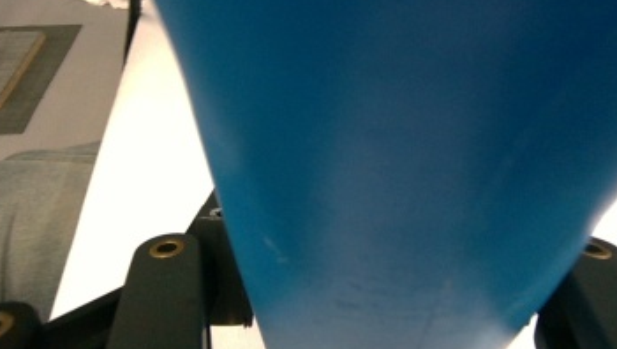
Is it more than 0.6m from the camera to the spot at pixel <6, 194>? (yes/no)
No.
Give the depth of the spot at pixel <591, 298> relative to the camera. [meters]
From the viewpoint of this photo, the spot at pixel <591, 298> is 0.061m away.
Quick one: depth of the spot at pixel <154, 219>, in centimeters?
Along the camera's viewing axis, the spot at pixel <154, 219> is 23.5cm out.
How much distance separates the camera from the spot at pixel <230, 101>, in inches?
The spot at pixel <230, 101> is at a depth of 1.7in.
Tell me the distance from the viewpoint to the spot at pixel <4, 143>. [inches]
Along the camera's viewing axis, the spot at pixel <4, 143> is 44.1in out.
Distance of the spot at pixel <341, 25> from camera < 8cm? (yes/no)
Yes.
